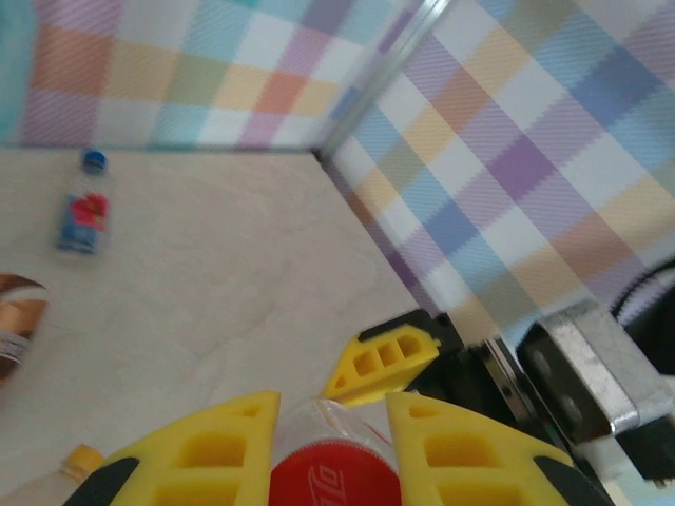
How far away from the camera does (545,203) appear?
28.19 inches

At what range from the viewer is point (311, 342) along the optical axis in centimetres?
61.9

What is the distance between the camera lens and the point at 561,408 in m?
0.164

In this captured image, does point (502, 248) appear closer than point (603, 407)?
No

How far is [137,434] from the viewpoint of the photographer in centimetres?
41.9

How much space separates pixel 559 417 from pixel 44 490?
39.7cm

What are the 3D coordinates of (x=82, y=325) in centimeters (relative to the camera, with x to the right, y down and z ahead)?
(-27.3, 7.8, 45.1)

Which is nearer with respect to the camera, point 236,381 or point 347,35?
point 236,381

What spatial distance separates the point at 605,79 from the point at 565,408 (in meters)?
0.663

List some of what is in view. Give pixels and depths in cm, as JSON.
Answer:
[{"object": "blue-cap bottle", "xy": [83, 206], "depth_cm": 47.3}]

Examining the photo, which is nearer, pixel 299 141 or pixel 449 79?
pixel 449 79

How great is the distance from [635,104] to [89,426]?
823 mm

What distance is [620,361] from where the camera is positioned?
0.137 m

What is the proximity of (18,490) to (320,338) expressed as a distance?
1.261 feet

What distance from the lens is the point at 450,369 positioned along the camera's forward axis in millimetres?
220

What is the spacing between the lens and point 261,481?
64mm

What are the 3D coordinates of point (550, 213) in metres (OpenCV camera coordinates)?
(0.379, -0.071, 0.713)

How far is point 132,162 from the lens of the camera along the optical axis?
63.0 centimetres
